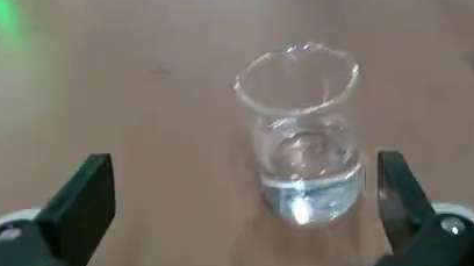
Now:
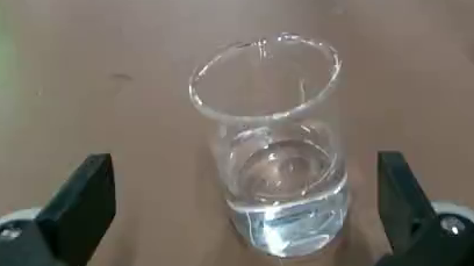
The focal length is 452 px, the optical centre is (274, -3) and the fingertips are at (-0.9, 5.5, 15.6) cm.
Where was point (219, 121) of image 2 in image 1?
[258, 113]
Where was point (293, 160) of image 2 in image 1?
[315, 147]
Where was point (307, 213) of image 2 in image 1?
[326, 189]
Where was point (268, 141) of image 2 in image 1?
[295, 130]
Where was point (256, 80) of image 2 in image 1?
[287, 81]
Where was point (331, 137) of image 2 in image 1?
[347, 130]
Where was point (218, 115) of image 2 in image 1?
[258, 108]
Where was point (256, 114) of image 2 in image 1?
[287, 109]
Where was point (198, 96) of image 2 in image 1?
[243, 93]
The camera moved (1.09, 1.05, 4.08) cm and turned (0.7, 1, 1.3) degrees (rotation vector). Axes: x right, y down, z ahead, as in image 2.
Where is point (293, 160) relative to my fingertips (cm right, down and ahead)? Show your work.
In image 1: (315, 147)
Lens distortion: small
Corrected for the turn = (315, 147) rotated by (-0.7, -1, -1.3) degrees = (311, 152)
Parallax in x = 311 - 293 = 18 px
Pixels from centre = 311 - 274 = 37 px
Depth = (focal length * move right - pixels from centre * move ahead) / parallax = (452 * 1.09 - 37 * 4.08) / 18 = (492.68 - 150.96) / 18 = 341.72 / 18 = 19.0 cm
Right of the camera = (x - centre x) * depth / focal length = (293 - 274) * 19.0 / 452 = 0.8 cm
Down from the camera = (y - centre y) * depth / focal length = (160 - (-3)) * 19.0 / 452 = 6.9 cm
From the fingertips = (right, down, depth) - fingertips = (0.8, 6.9, 19.0) - (-0.9, 5.5, 15.6) = (1.7, 1.4, 3.4) cm
Between the fingers? no
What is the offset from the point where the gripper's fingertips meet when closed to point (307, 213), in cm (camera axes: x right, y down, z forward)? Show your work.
In image 1: (326, 189)
Lens distortion: small
Corrected for the turn = (326, 189) rotated by (-0.7, -1, -1.3) degrees = (323, 194)
Parallax in y = 194 - 213 = -19 px
Pixels from centre = 194 - (-3) = 197 px
Depth = (focal length * move down - pixels from centre * move ahead) / parallax = (452 * 1.05 - 197 * 4.08) / (-19) = (474.6 - 803.76) / (-19) = -329.16 / (-19) = 17.3 cm
Right of the camera = (x - centre x) * depth / focal length = (307 - 274) * 17.3 / 452 = 1.3 cm
Down from the camera = (y - centre y) * depth / focal length = (213 - (-3)) * 17.3 / 452 = 8.3 cm
From the fingertips = (right, down, depth) - fingertips = (1.3, 8.3, 17.3) - (-0.9, 5.5, 15.6) = (2.2, 2.8, 1.7) cm
Between the fingers? no
